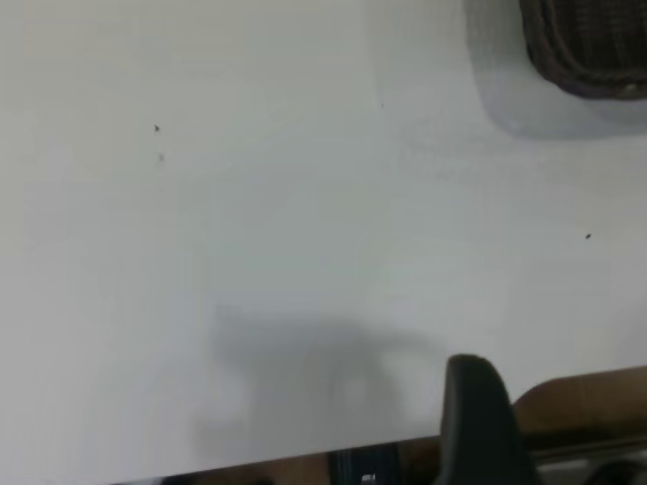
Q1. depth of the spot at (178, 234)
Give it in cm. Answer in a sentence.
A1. Along the camera's viewing axis, the spot at (178, 234) is 47.1 cm out.

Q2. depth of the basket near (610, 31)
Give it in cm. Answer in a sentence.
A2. Along the camera's viewing axis, the basket near (610, 31) is 47.0 cm out.

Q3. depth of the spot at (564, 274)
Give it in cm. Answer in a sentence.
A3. Along the camera's viewing axis, the spot at (564, 274) is 46.6 cm out.

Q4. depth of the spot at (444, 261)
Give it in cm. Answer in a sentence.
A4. Along the camera's viewing axis, the spot at (444, 261) is 46.7 cm out.

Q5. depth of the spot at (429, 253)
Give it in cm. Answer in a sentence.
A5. Along the camera's viewing axis, the spot at (429, 253) is 46.8 cm out.

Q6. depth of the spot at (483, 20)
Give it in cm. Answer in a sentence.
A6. Along the camera's viewing axis, the spot at (483, 20) is 48.8 cm out.

